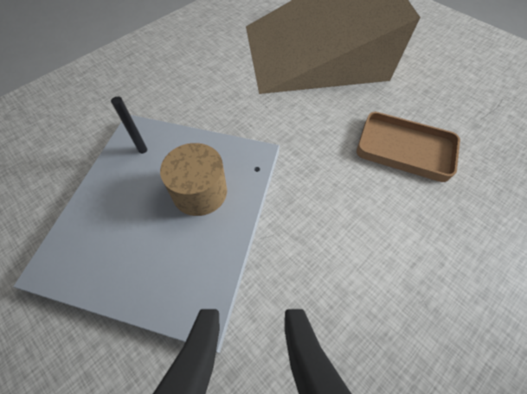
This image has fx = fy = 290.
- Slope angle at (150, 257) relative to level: 0°
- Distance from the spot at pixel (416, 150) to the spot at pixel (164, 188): 23 cm
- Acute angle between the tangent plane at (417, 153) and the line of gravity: 90°
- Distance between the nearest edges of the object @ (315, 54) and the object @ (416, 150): 5 cm
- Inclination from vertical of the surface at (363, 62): 0°
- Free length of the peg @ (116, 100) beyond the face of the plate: 6 cm
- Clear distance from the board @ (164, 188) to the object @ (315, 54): 7 cm
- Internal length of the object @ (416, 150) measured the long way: 8 cm
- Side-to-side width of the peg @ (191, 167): 5 cm
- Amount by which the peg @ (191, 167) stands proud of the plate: 3 cm
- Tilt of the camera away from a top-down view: 30°
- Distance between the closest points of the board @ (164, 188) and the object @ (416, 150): 7 cm
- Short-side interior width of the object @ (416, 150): 5 cm
